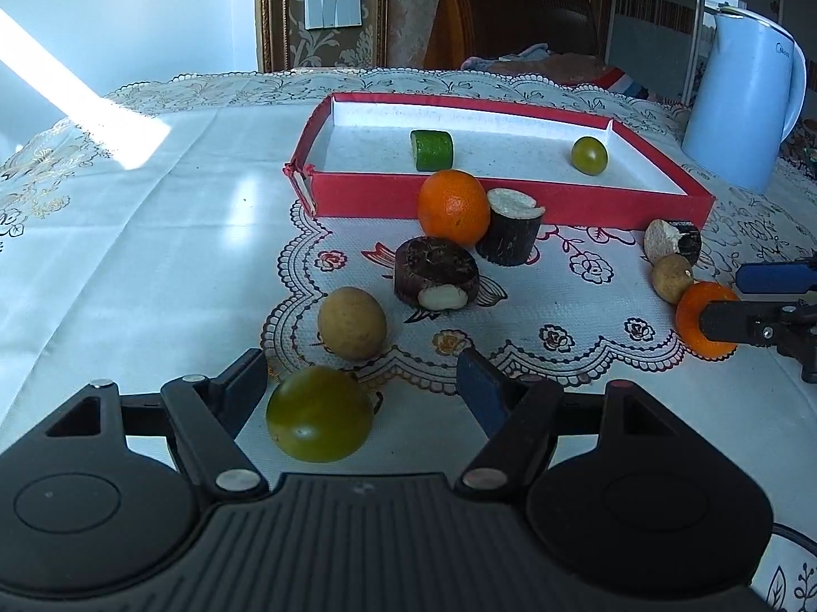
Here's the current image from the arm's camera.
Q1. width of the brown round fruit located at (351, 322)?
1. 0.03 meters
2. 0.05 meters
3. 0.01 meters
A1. 1.

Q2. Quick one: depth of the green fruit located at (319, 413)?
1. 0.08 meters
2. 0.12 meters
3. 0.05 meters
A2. 2.

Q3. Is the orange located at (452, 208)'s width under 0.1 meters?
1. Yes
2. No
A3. 1.

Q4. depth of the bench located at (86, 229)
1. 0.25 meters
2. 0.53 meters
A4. 1.

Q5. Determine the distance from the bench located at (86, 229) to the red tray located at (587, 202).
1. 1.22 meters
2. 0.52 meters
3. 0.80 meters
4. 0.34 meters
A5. 4.

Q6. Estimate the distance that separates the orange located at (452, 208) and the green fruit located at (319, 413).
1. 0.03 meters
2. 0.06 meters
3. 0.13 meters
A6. 3.

